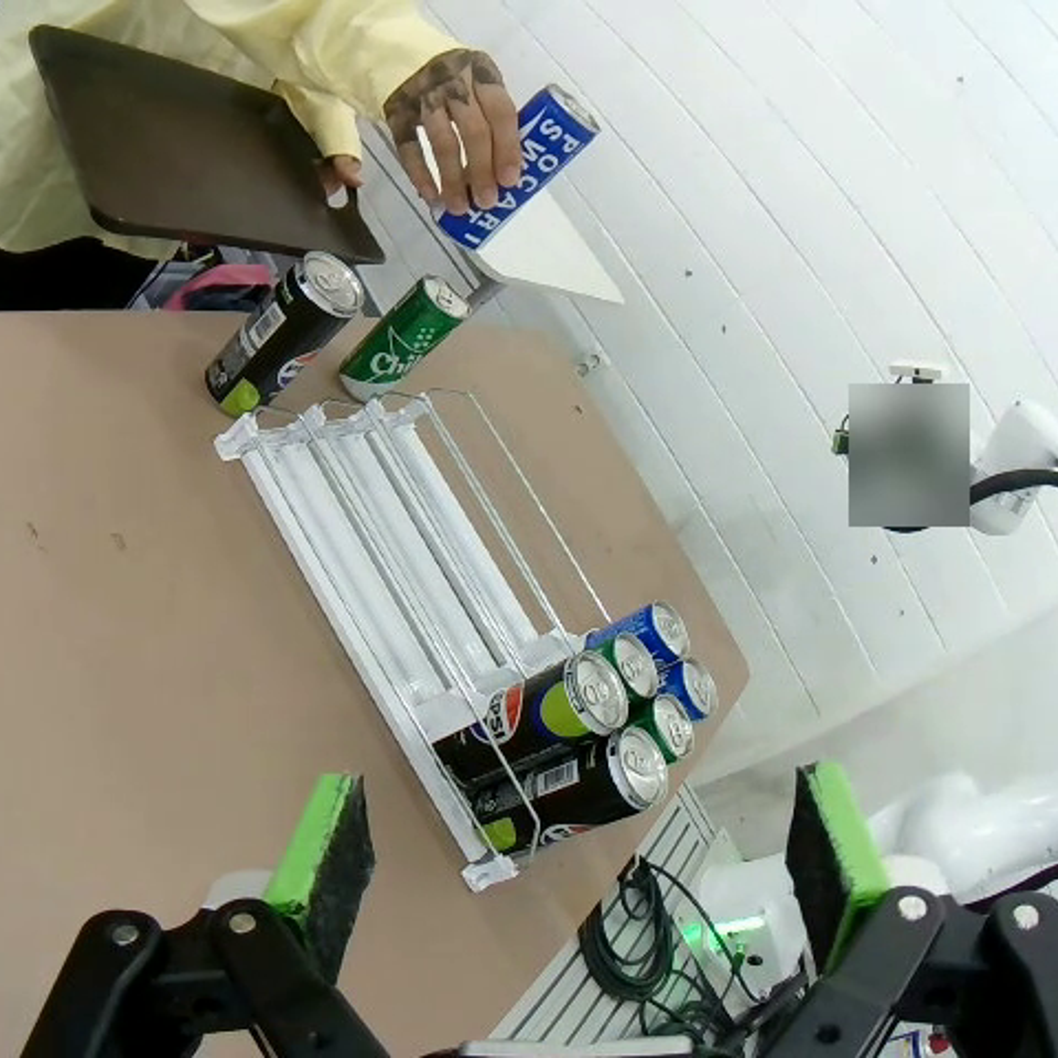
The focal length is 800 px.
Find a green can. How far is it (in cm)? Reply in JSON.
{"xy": [430, 309], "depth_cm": 64.5}
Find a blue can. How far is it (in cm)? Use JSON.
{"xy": [662, 629], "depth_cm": 61.4}
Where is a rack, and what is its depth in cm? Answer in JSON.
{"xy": [446, 618], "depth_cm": 65.1}
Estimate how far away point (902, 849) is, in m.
0.766
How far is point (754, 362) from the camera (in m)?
1.859
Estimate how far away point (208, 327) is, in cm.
62.4
